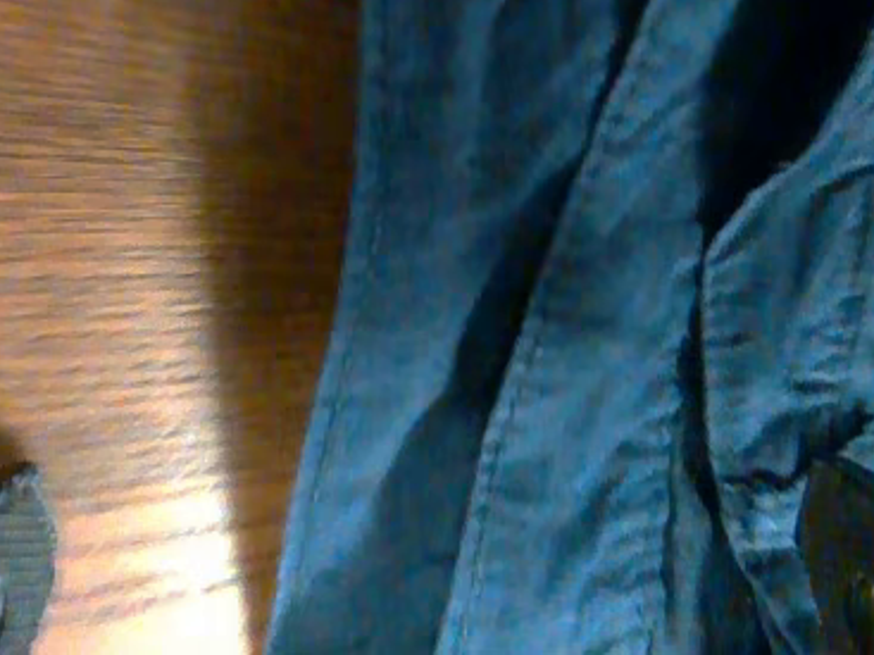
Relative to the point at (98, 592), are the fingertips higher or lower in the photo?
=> The fingertips are higher in the photo.
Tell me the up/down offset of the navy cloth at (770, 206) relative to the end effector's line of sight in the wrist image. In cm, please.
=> Roughly 1.6 centimetres up.
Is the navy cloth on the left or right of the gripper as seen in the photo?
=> My answer: right.
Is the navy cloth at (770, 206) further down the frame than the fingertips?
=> No.
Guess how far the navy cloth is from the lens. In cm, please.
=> Its depth is about 13.6 centimetres.
